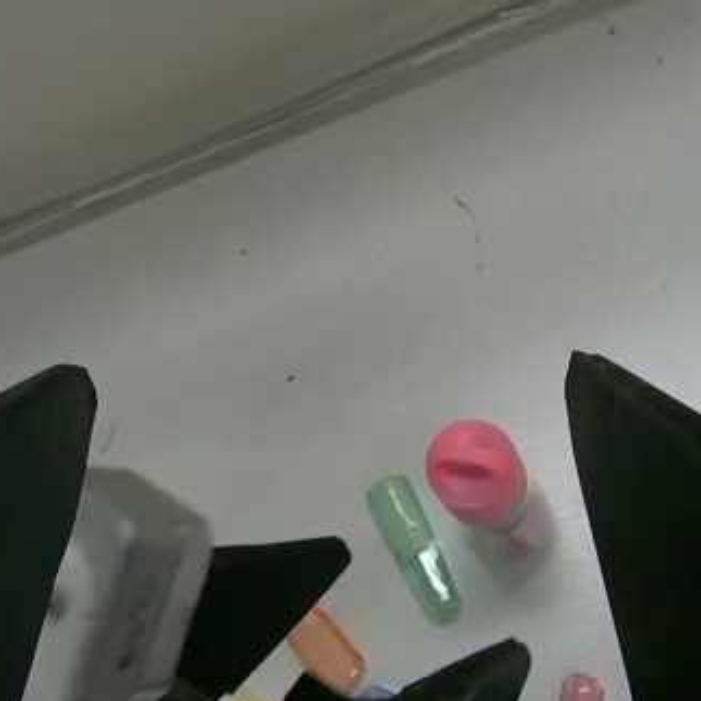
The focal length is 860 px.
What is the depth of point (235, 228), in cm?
65.2
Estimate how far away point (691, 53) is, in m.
0.61
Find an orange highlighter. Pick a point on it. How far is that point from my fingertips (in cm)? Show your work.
Where the fingertips would meet: at (327, 377), depth ≈ 14.9 cm
Orange highlighter: at (322, 645), depth ≈ 47.1 cm
Forward = object depth - fingertip depth = 47.1 - 14.9 = 32.2 cm
Right of the fingertips ≈ -1.4 cm
Down from the fingertips ≈ 19.0 cm
Distance = sqrt(forward^2 + right^2 + down^2) = sqrt(32.2^2 + (-1.4)^2 + 19.0^2) = 37.4 cm
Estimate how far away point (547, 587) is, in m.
0.46
